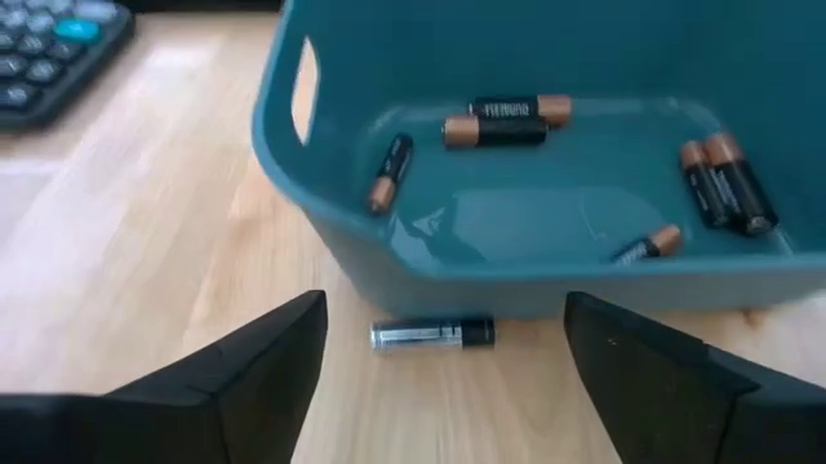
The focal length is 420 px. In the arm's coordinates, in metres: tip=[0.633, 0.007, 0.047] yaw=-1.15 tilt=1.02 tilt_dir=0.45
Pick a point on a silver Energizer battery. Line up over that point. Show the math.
Silver Energizer battery: at (396, 334)
Spot straight below the gripper: (452, 356)
Gap right in the picture ≈ -0.018 m
Gap up in the picture ≈ 0.007 m
Picture right, in the arm's axes = (cos(yaw), sin(yaw)) = (cos(-1.15), sin(-1.15)) = (0.408, -0.913)
Picture up, in the arm's axes = (-sin(yaw), cos(yaw)) = (0.913, 0.408)
Move = gap right × picture right + gap up × picture up = -0.018 × (0.408, -0.913) + 0.007 × (0.913, 0.408) = (-0.001, 0.019) m
Target = tip + move = (0.633, 0.007) + (-0.001, 0.019) = (0.632, 0.026) m
Length of the move = √((-0.001)² + 0.019²) = 0.019 m
Lined up to begin with (within 0.02 m)? 0.019 < 0.02, so yes
